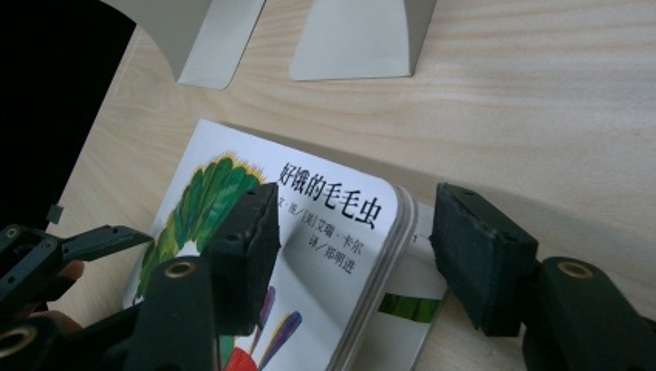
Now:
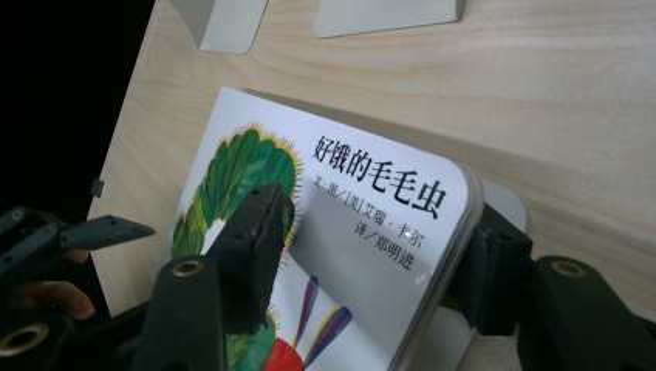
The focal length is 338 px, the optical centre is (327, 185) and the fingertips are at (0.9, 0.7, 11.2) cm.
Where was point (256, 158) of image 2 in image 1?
[228, 183]
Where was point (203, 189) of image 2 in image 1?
[177, 213]
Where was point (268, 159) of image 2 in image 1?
[239, 184]
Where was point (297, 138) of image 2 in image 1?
[266, 165]
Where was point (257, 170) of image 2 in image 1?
[229, 194]
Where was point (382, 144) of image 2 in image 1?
[336, 169]
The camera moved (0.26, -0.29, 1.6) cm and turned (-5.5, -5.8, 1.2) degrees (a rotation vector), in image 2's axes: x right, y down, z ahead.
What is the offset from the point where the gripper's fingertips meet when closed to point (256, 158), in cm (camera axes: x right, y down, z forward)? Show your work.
In image 1: (228, 183)
Lens distortion: small
Without the rotation = (228, 183) rotated by (5.5, 5.8, -1.2) degrees = (263, 153)
Shift in x = 263 − 256 = 7 px, too small to triangulate
Estimated depth ≈ 15.5 cm
Right of the camera = (x − centre x) × depth ÷ focal length = (256 − 327) × 15.5 ÷ 338 = -3.3 cm
Down from the camera = (y − centre y) × depth ÷ focal length = (158 − 185) × 15.5 ÷ 338 = -1.2 cm
From the fingertips = (right, down, depth) − fingertips = (-3.3, -1.2, 15.5) − (0.9, 0.7, 11.2) = (-4.2, -1.9, 4.3) cm
If I closed now, would that point be between the fingertips? no
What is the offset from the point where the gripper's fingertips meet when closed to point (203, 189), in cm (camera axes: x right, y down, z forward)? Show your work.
In image 1: (177, 213)
Lens distortion: small
Without the rotation = (177, 213) rotated by (5.5, 5.8, -1.2) degrees = (217, 183)
Shift in x = 217 − 203 = 14 px
Pixels from centre = 217 − 327 = -110 px
Depth = (focal length × move right − pixels from centre × move ahead) ÷ shift = (338 × 0.26 − (-110) × 1.6) ÷ 14 = (87.88 − (-176)) ÷ 14 = 263.88 ÷ 14 = 18.8 cm
Right of the camera = (x − centre x) × depth ÷ focal length = (203 − 327) × 18.8 ÷ 338 = -6.9 cm
Down from the camera = (y − centre y) × depth ÷ focal length = (189 − 185) × 18.8 ÷ 338 = 0.2 cm
From the fingertips = (right, down, depth) − fingertips = (-6.9, 0.2, 18.8) − (0.9, 0.7, 11.2) = (-7.8, -0.5, 7.6) cm
If I closed now, would that point be between the fingertips? no
